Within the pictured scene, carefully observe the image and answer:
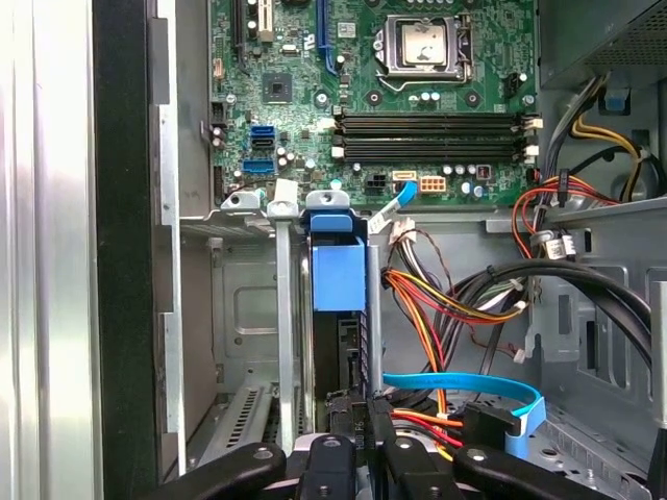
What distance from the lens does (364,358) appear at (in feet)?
0.570

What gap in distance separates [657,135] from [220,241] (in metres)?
0.362

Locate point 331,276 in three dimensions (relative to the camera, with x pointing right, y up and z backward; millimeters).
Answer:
(-1, -9, -166)

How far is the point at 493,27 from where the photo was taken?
1.037ft

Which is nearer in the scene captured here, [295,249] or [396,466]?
[396,466]

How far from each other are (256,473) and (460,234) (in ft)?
0.870

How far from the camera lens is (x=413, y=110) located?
311 millimetres

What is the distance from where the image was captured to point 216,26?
305 millimetres

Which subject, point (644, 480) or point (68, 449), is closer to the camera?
point (644, 480)

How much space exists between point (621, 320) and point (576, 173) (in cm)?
16.3

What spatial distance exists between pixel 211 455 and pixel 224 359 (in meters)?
0.119

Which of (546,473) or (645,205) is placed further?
(645,205)

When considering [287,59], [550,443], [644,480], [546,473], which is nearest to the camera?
[546,473]

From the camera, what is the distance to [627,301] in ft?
0.697

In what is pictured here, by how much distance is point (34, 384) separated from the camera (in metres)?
0.312

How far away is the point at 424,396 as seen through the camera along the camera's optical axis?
257 mm

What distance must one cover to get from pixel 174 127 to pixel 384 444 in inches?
5.13

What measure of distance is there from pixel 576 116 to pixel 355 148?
165mm

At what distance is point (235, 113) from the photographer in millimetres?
304

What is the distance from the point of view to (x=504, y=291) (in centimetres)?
30.7

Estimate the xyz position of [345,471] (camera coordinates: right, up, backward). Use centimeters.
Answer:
(0.3, -5.0, -9.6)

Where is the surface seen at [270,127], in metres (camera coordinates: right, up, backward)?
(-0.046, 0.094, -0.301)

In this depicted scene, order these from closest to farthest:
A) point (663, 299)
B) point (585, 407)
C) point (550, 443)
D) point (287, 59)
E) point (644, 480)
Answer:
point (663, 299) < point (644, 480) < point (550, 443) < point (585, 407) < point (287, 59)
